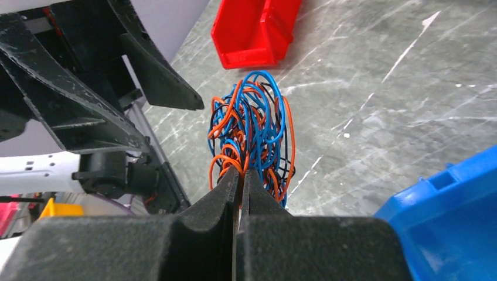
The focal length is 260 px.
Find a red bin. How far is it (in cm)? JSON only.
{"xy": [254, 23], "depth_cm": 48.9}
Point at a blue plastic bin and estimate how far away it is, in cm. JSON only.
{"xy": [437, 249], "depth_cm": 23.0}
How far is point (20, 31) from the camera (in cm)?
16.2
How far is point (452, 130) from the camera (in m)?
0.251
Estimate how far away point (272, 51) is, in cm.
38.1
